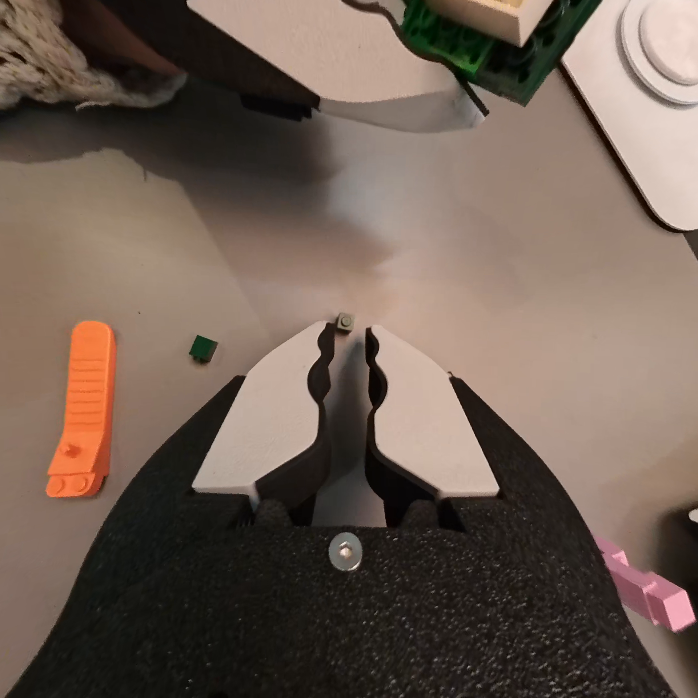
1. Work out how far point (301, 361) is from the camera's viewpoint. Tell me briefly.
From the lens, point (301, 361) is about 10.0 centimetres away.
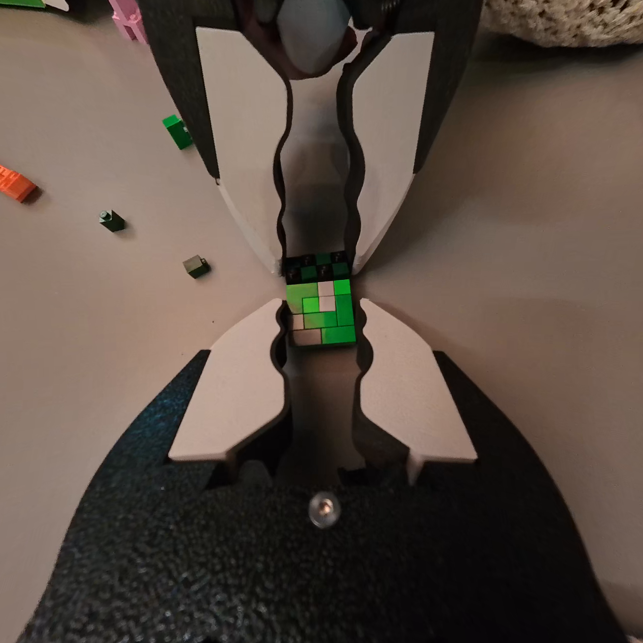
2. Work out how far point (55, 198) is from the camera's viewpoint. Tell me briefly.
From the lens, point (55, 198) is about 18.3 centimetres away.
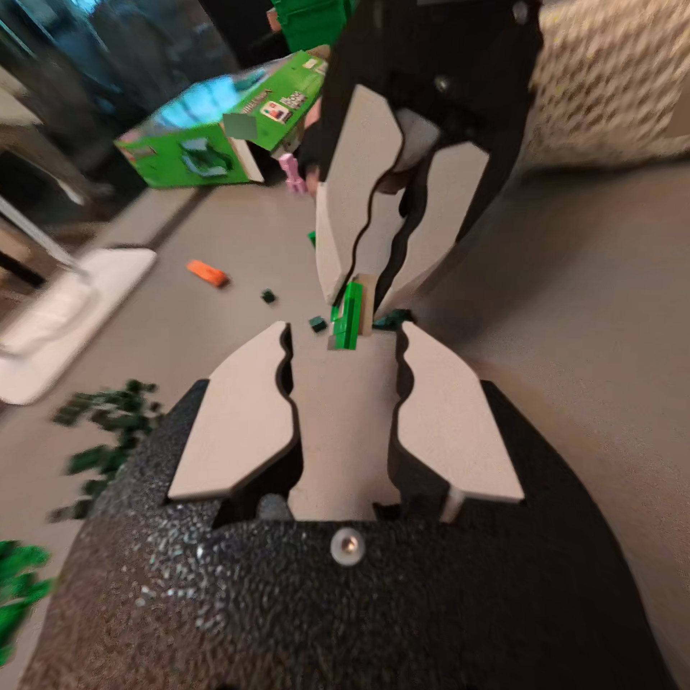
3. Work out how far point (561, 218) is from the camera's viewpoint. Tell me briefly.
From the lens, point (561, 218) is about 21.9 centimetres away.
